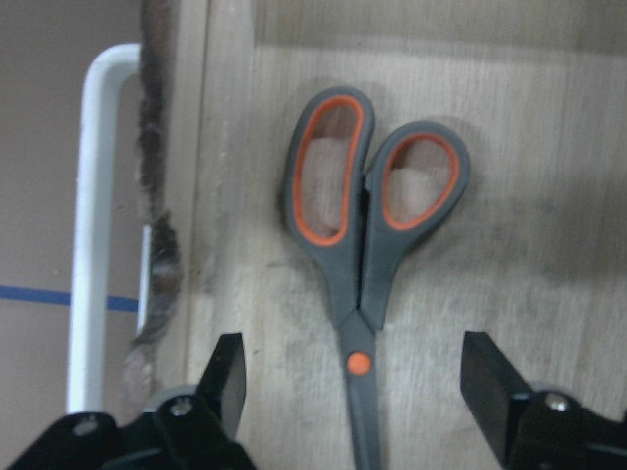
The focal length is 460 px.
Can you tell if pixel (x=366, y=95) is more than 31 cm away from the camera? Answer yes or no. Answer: no
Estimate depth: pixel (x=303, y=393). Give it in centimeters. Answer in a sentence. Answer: That's 21.1 cm.
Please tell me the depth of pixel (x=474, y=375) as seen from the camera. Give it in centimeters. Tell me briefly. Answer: Roughly 12.6 cm.
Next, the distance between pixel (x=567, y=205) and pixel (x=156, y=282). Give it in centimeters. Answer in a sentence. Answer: They're about 17.2 cm apart.
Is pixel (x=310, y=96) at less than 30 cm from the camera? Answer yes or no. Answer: yes
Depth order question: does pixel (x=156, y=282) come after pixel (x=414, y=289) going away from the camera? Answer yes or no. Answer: no
